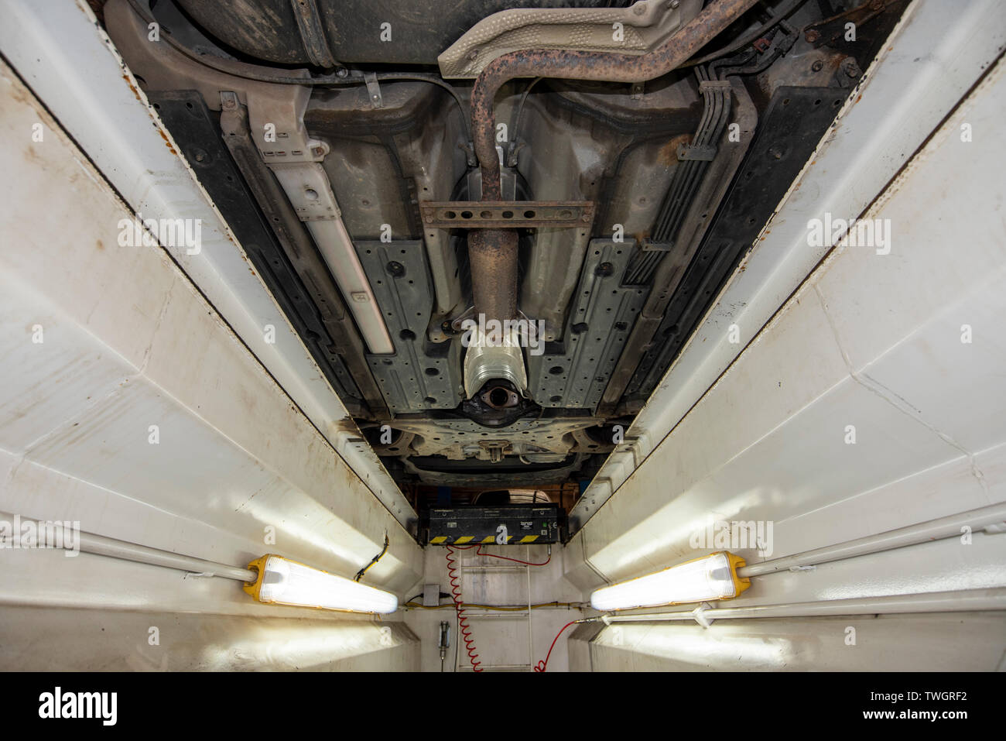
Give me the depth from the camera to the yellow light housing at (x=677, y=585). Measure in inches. 72 inches
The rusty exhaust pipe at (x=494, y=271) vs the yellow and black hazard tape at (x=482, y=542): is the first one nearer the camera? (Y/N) Y
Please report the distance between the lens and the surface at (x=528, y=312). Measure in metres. 1.70 metres
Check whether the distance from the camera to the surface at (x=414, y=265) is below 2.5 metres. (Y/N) Y
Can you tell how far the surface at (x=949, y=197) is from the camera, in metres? 1.00 metres
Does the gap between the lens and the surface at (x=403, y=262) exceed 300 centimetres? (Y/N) N
